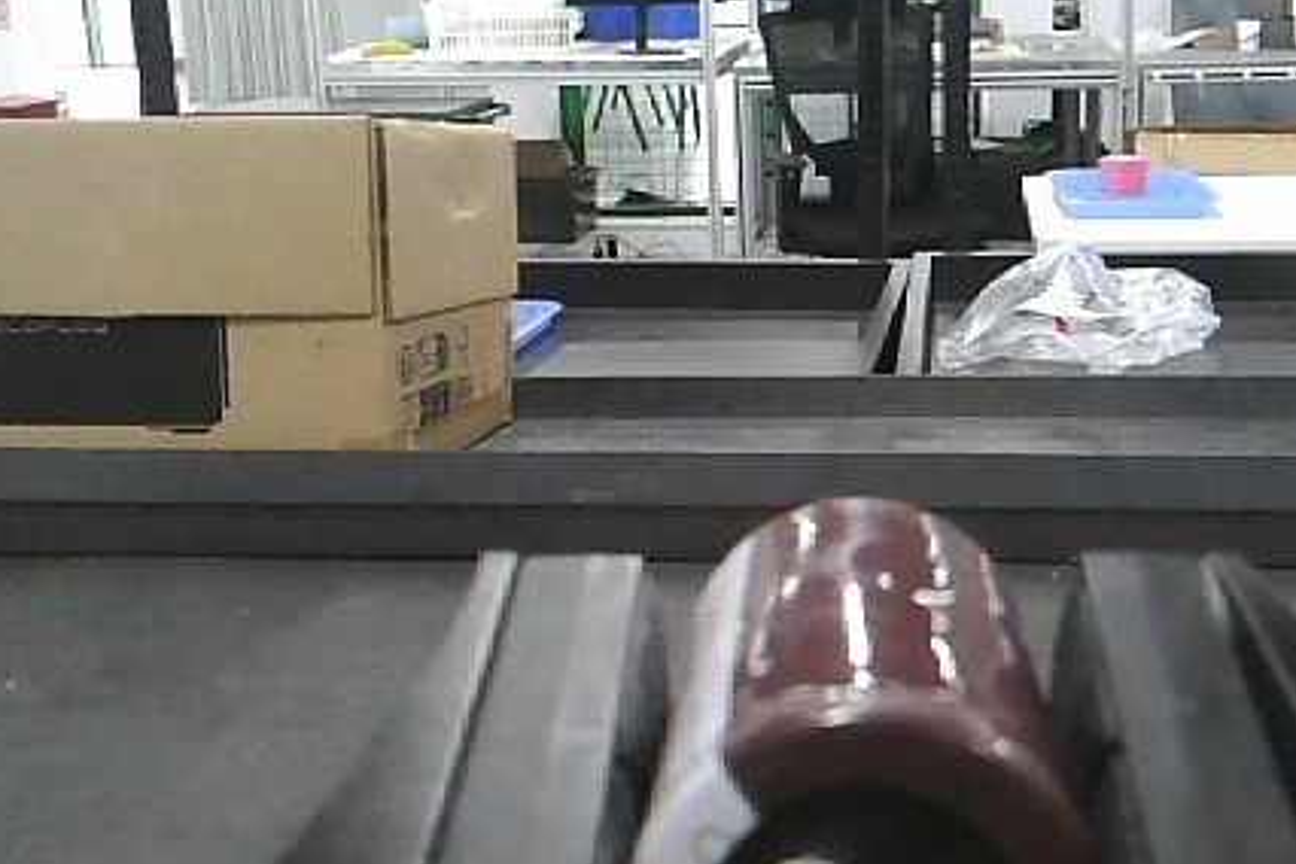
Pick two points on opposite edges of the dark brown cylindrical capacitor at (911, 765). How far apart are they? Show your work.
True span: about 2.4 cm
Opposite edges: (661, 765), (1063, 765)
Span in the image = 1063 - 661 = 402 px
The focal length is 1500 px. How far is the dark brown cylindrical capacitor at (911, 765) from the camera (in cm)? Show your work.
Depth = focal length * true span / span in the image = 1500 * 2.4 / 402 = 9.0 cm
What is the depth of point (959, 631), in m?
0.100
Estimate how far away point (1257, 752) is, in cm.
8.8
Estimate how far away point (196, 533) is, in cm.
98.9
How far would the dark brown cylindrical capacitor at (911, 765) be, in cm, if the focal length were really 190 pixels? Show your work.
Depth = focal length * true span / span in the image = 190 * 2.4 / 402 = 1.1 cm
